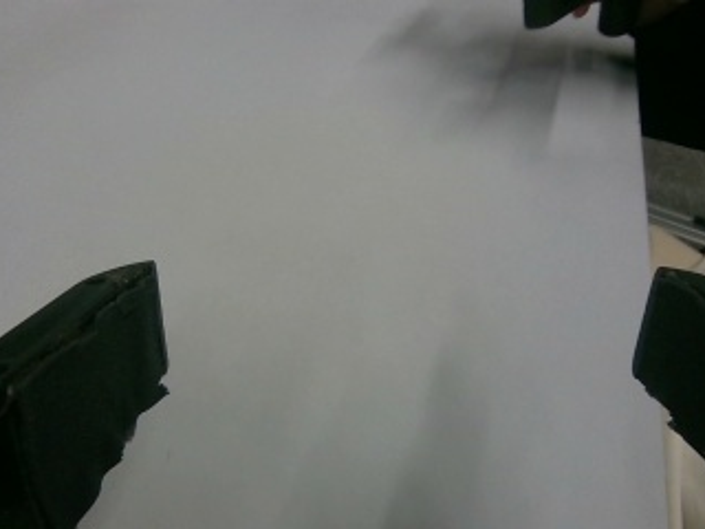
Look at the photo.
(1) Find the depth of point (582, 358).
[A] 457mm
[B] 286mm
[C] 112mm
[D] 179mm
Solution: D
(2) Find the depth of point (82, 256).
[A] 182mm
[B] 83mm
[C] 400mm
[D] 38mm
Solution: A
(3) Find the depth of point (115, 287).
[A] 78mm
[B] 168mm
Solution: A
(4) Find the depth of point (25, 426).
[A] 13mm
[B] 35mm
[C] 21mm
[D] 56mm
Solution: D
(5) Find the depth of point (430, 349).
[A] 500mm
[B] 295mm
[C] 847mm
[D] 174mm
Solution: D
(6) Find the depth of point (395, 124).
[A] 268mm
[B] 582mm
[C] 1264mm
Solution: A
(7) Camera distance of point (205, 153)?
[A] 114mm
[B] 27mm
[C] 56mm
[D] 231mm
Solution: D
